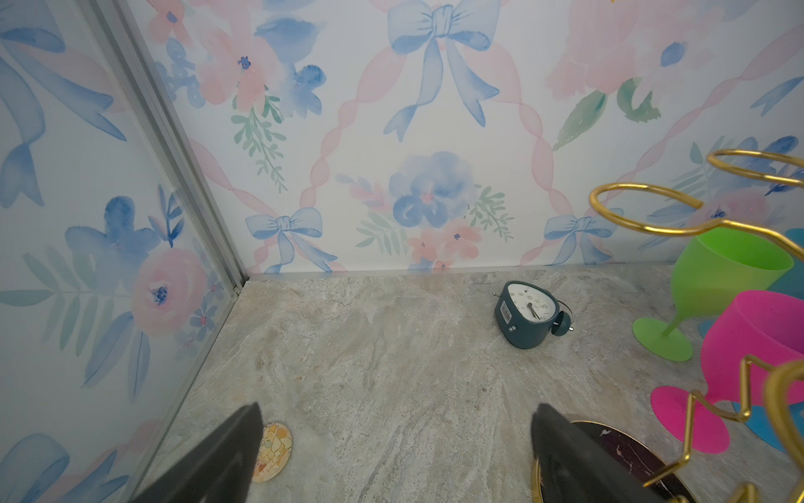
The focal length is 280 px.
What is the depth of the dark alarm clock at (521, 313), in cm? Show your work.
True size: about 9.4 cm
Opposite edges: (498, 323), (556, 299)
Size in the image = sqrt((556 - 498)^2 + (323 - 299)^2) = 63 px
Depth = focal length * true size / size in the image = 280 * 9.4 / 63 = 41.8 cm
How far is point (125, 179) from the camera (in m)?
0.369
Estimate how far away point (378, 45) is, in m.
0.378
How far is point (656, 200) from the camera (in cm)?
51.5
